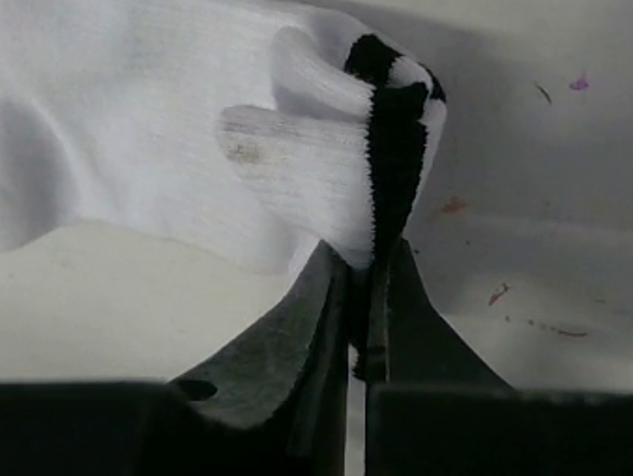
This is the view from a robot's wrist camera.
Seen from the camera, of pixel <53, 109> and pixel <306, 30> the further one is pixel <53, 109>.
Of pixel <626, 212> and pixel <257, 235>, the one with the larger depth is pixel <257, 235>.
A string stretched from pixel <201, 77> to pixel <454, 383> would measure 0.099 m.
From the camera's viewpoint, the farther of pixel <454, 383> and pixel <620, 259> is pixel <620, 259>.
